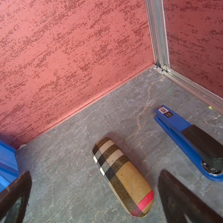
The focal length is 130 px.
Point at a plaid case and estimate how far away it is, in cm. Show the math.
Pixel: (122, 176)
Opposite edges: (110, 186), (137, 167)
Span in the image = sqrt((137 - 110)**2 + (186 - 167)**2) = 33 px
Real span ~ 6.1 cm
Depth = focal length * real span / span in the image = 130 * 6.1 / 33 = 24.0 cm
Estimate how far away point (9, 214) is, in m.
0.075
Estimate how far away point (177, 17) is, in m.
0.332
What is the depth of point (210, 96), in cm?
34.6
